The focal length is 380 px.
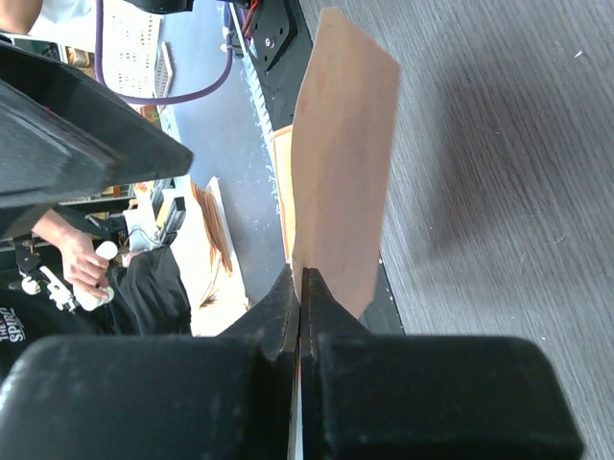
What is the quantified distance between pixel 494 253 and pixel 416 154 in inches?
3.29

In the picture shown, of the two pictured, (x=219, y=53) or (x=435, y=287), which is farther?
(x=219, y=53)

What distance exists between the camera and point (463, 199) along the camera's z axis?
233 mm

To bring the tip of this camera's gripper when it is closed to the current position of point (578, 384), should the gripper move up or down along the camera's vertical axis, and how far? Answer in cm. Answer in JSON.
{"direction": "down", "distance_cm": 6.2}

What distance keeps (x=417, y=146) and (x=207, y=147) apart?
0.436 meters

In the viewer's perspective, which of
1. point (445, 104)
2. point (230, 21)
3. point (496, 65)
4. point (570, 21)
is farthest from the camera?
point (230, 21)

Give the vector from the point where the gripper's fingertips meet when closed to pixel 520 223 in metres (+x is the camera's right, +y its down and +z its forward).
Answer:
(0.119, -0.021, 0.055)

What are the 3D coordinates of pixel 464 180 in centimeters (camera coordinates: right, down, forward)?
(9.6, -3.0, 23.0)

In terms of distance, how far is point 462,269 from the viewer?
24.1 cm

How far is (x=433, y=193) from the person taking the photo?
25.2 centimetres

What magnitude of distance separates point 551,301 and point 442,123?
0.121 m

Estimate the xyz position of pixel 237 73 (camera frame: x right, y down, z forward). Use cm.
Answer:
(-9.1, -20.0, 47.7)

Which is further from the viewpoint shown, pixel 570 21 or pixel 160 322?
pixel 160 322

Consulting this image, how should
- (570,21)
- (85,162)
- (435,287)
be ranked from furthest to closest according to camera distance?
(435,287) → (570,21) → (85,162)

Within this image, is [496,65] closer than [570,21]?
No

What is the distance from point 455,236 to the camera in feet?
0.793

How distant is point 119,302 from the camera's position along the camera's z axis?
3.221 feet

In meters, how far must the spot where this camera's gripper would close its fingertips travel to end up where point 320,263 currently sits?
0.009

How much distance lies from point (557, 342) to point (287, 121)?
11.87 inches

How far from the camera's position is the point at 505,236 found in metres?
0.214

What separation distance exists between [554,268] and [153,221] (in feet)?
3.078

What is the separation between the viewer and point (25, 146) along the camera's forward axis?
4.36 inches

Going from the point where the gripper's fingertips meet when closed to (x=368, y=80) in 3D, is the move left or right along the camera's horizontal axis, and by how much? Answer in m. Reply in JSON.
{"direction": "right", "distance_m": 0.030}

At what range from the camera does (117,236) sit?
0.969 meters

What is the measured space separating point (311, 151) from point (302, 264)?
4.1cm

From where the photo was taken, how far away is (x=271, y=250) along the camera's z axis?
467mm

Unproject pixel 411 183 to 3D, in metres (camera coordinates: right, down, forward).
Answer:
(0.073, -0.033, 0.266)
